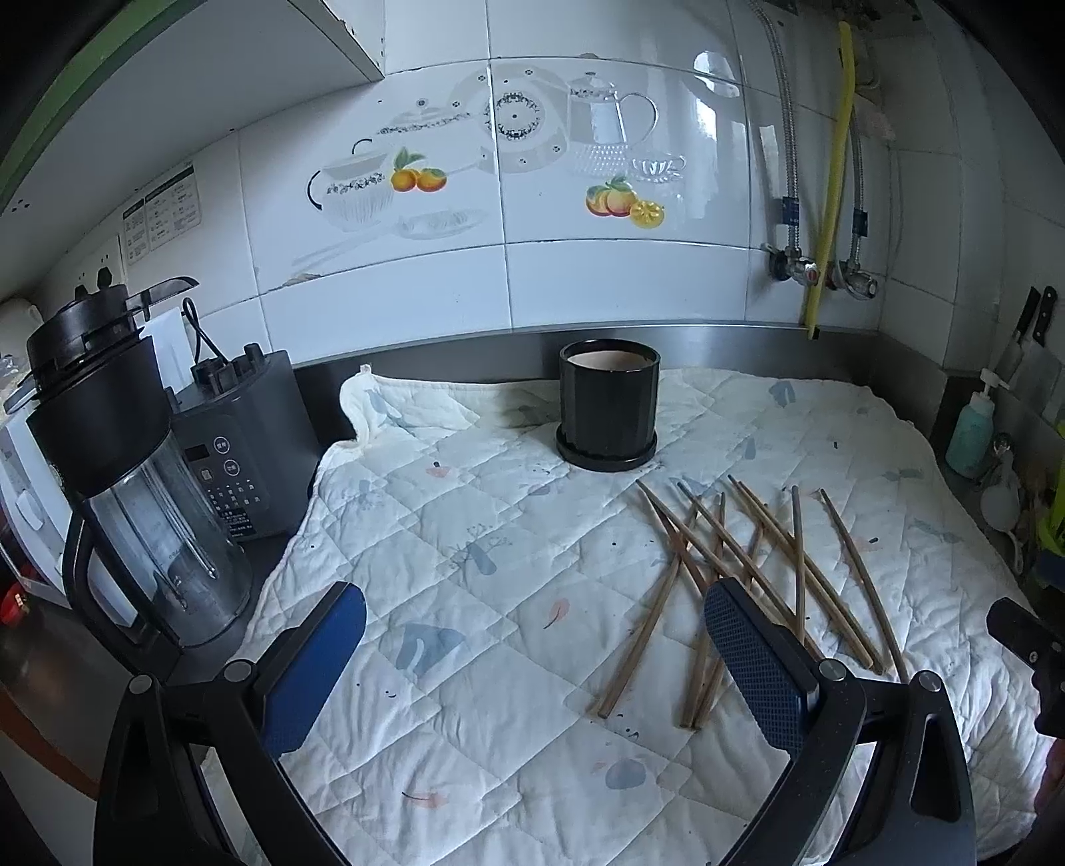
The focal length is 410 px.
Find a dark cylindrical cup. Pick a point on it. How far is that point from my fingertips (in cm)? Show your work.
Where the fingertips would meet: pixel (532, 569), depth ~ 13.1 cm
Dark cylindrical cup: pixel (608, 383), depth ~ 37.5 cm
Ahead = object depth - fingertip depth = 37.5 - 13.1 = 24.4 cm
Right of the fingertips ~ 7.0 cm
Down from the fingertips ~ -10.9 cm
Distance = sqrt(ahead**2 + right**2 + down**2) = sqrt(24.4**2 + 7.0**2 + (-10.9)**2) = 27.6 cm
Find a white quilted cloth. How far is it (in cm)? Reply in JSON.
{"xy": [508, 569], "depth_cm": 31.9}
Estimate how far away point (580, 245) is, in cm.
44.5
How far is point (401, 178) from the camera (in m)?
0.38
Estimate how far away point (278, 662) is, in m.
0.07
